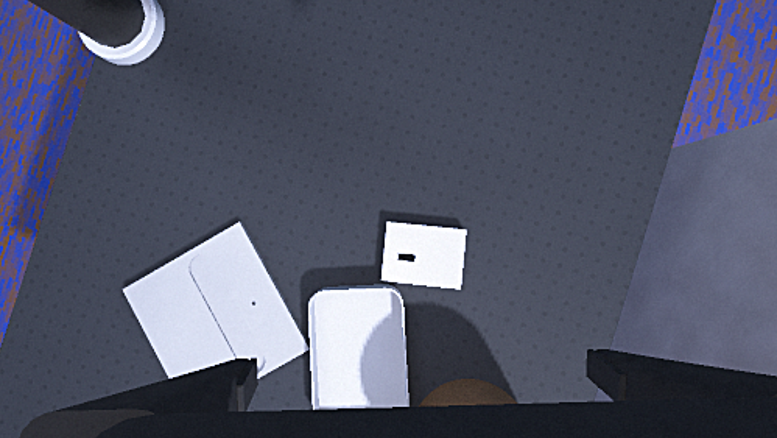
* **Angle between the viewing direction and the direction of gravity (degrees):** 2
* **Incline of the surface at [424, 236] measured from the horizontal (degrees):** 0
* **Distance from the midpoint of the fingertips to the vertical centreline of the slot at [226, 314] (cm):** 18.8
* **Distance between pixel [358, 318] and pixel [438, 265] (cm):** 10.2
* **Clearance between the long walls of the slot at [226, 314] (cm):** 2.9
